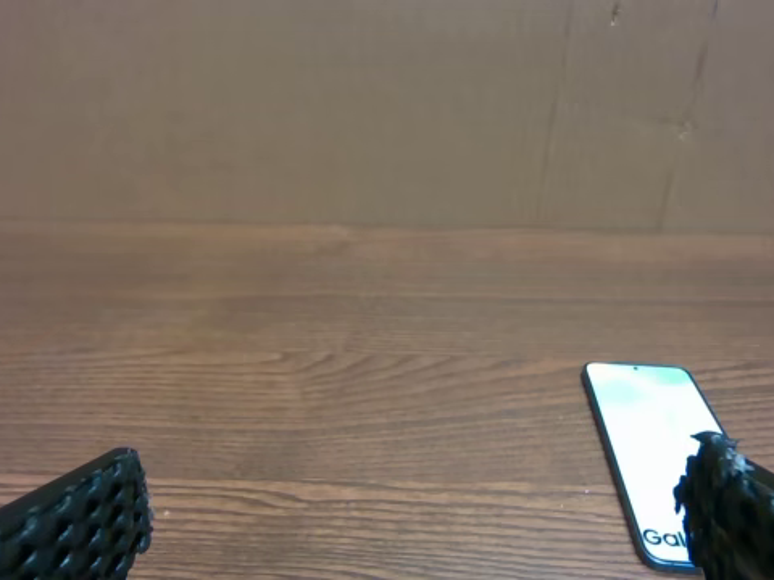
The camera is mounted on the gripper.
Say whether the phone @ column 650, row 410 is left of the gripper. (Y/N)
N.
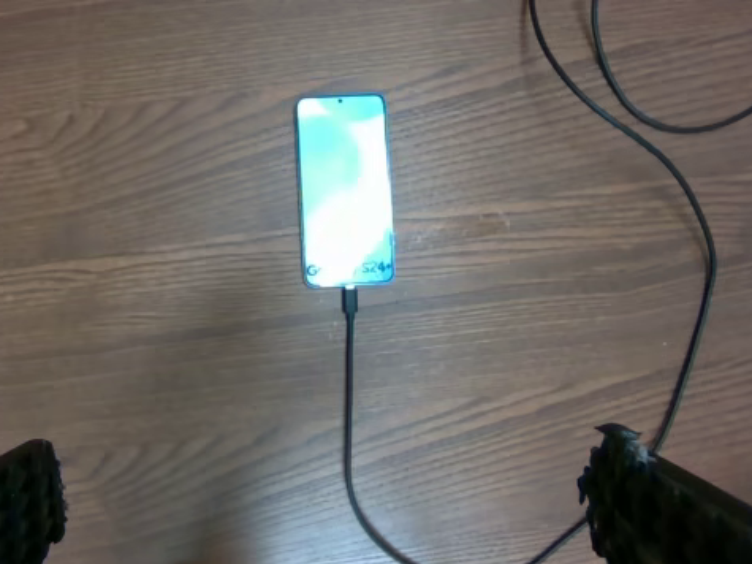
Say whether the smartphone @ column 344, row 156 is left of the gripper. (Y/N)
N.
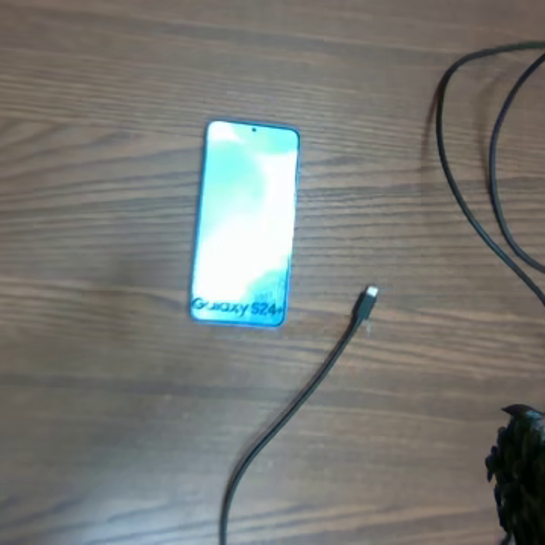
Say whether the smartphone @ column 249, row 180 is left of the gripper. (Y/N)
N.
